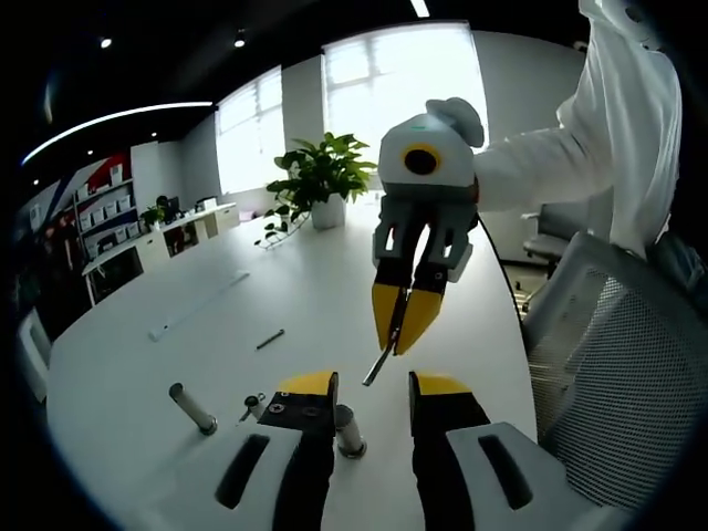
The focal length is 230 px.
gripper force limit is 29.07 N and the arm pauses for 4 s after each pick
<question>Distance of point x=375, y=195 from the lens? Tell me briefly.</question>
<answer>150.8 cm.</answer>
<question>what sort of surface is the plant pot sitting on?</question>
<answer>a white tabletop</answer>
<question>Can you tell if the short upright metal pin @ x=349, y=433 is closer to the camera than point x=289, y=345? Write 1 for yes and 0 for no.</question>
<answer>1</answer>
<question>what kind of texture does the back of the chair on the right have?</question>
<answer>a mesh texture</answer>
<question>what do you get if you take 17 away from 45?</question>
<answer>28</answer>
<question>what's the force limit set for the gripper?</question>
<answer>the gripper force limit is 29.07 N.</answer>
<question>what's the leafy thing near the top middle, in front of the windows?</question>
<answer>it's a green potted plant with a trailing stem.</answer>
